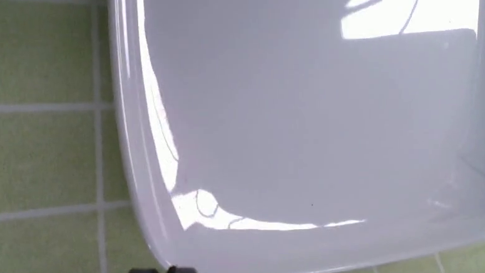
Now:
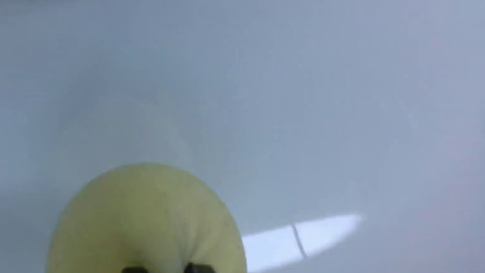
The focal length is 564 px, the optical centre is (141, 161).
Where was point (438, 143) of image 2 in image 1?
[457, 158]
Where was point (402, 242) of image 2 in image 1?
[439, 222]
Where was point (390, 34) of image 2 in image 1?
[439, 83]
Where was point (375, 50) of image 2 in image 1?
[432, 90]
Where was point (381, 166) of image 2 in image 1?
[430, 166]
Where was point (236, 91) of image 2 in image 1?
[366, 94]
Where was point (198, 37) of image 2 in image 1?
[352, 53]
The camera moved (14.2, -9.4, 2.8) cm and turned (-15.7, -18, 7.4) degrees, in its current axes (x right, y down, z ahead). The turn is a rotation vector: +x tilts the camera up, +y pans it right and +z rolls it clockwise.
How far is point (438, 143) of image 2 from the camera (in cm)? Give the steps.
Same point in image 1: (457, 158)
Lens distortion: small
With the camera's turn undone = (457, 158) rotated by (15.7, 18, -7.4) degrees = (768, -98)
Shift in x = 768 − 438 = 330 px
Pixels from centre = 768 − 141 = 627 px
Depth = (focal length × move right − pixels from centre × move ahead) / shift = (564 × 14.2 − 627 × 2.8) / 330 = (8008.8 − 1755.6) / 330 = 6253.2 / 330 = 18.9 cm
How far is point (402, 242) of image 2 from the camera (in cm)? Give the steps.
Same point in image 1: (439, 222)
Lens distortion: small
With the camera's turn undone = (439, 222) rotated by (15.7, 18, -7.4) degrees = (729, -4)
Shift in x = 729 − 402 = 327 px
Pixels from centre = 729 − 141 = 588 px
Depth = (focal length × move right − pixels from centre × move ahead) / shift = (564 × 14.2 − 588 × 2.8) / 327 = (8008.8 − 1646.4) / 327 = 6362.4 / 327 = 19.5 cm
